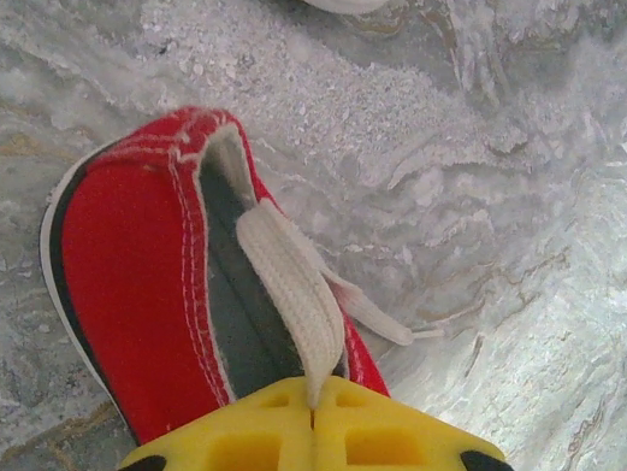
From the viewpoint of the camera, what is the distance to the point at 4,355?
0.438 ft

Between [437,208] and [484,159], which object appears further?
[484,159]

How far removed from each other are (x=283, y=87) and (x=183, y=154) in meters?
0.108

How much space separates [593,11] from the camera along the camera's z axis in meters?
0.339

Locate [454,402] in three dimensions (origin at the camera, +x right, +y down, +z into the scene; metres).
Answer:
(0.071, 0.085, 0.242)

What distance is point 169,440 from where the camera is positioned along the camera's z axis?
68 mm

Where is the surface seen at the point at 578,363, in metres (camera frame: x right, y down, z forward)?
(0.172, 0.083, 0.310)

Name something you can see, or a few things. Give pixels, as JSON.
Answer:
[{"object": "flat white lace", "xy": [293, 286]}]

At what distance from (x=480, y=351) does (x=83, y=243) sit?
8.30 inches

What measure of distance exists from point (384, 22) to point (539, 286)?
180mm

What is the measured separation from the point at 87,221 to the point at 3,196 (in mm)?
42

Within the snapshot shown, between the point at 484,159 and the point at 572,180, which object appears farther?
the point at 572,180

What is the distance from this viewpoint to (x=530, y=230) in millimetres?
284

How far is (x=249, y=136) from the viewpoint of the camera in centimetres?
18.1

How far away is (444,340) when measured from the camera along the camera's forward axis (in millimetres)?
239

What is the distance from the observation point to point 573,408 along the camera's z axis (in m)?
0.306

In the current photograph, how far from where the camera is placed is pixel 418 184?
0.760 feet

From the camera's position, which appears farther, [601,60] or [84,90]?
[601,60]
